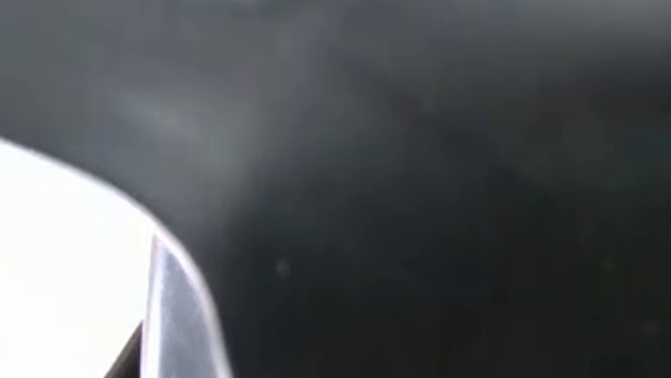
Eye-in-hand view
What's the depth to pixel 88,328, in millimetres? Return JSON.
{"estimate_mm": 279}
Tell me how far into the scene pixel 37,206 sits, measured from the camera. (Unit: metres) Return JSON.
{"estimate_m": 0.29}
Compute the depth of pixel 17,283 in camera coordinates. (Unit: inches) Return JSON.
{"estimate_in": 11}
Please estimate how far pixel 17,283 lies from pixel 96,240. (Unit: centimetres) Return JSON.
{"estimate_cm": 4}
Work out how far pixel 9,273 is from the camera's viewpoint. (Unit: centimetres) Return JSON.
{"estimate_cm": 28}
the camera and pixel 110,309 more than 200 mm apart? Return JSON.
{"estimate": true}
